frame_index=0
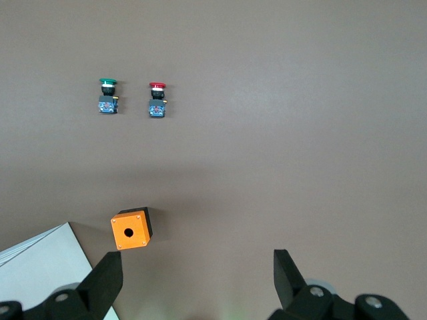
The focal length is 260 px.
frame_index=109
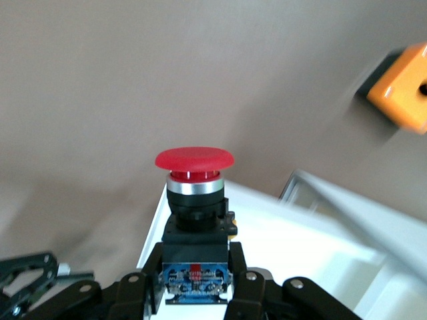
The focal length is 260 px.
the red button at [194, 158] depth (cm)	12.7
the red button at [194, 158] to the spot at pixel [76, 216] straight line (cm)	37.1
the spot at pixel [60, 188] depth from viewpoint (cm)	40.3
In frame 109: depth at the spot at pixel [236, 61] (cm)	35.5
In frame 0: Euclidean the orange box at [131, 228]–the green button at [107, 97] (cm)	31.1
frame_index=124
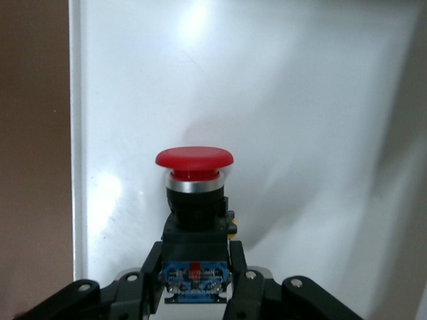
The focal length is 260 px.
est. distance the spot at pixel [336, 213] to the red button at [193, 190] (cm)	10.5
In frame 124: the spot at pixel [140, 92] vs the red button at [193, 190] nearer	red button at [193, 190]
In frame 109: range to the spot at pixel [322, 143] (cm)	38.5
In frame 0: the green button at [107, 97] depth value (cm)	59.9
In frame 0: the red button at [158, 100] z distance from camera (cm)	60.0
